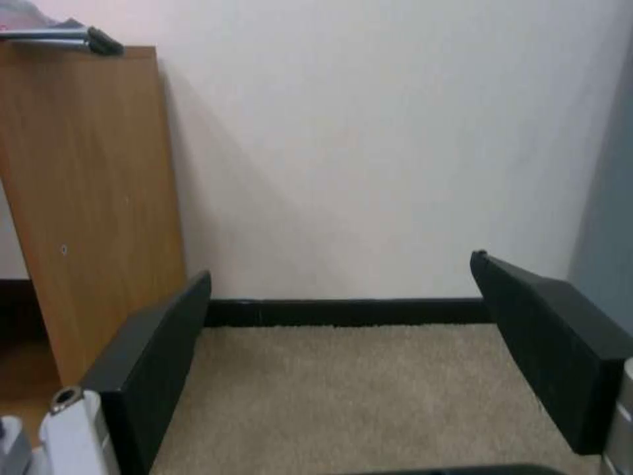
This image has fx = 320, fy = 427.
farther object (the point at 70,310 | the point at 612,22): the point at 612,22
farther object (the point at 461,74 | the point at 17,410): the point at 461,74
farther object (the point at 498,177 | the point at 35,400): the point at 498,177
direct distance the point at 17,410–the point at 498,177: 0.875 m
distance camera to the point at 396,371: 0.649 m
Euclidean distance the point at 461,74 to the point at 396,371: 0.445 m
